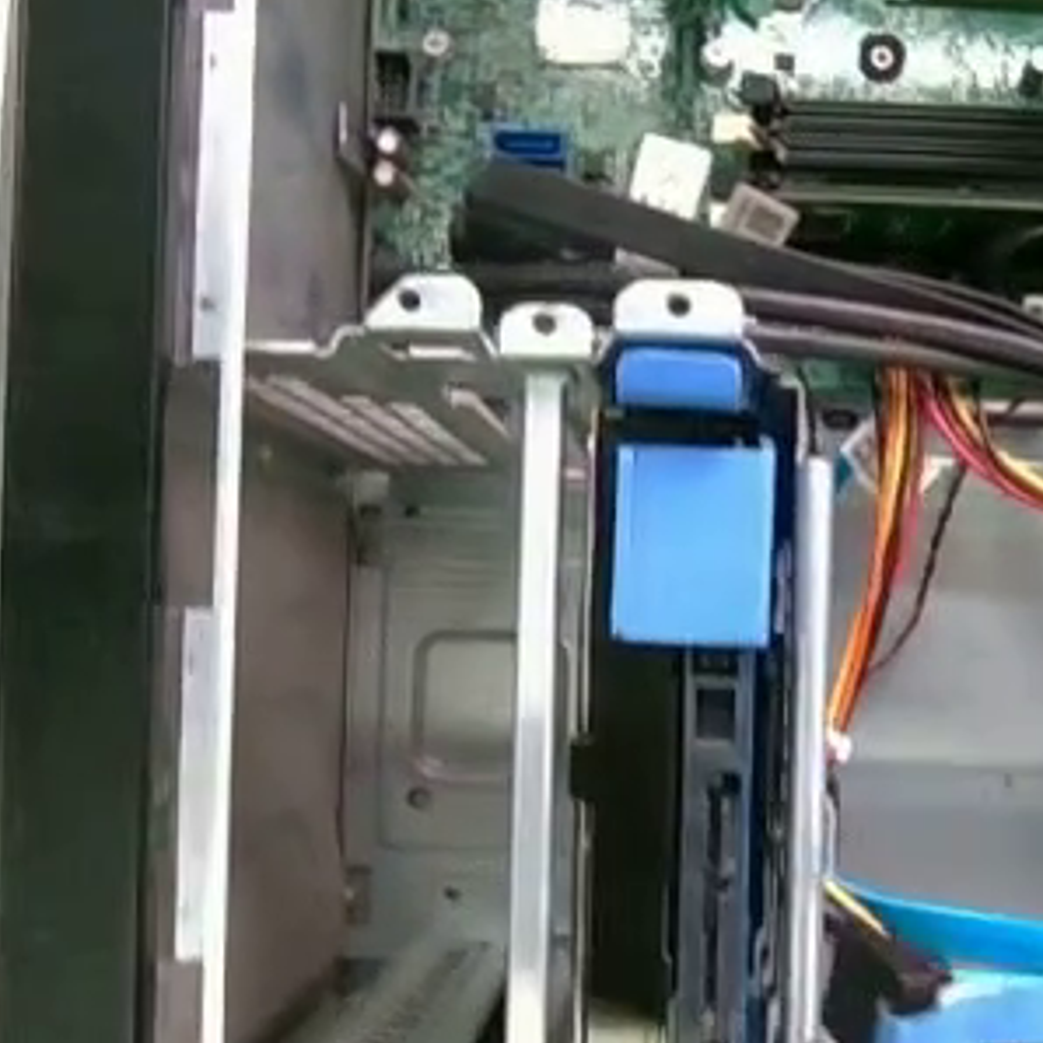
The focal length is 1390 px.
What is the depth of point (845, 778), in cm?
34.3
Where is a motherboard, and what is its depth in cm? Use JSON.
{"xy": [1020, 29], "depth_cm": 32.8}
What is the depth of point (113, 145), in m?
0.17
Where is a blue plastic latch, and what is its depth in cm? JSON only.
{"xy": [694, 509], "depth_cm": 18.5}
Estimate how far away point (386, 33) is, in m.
0.33
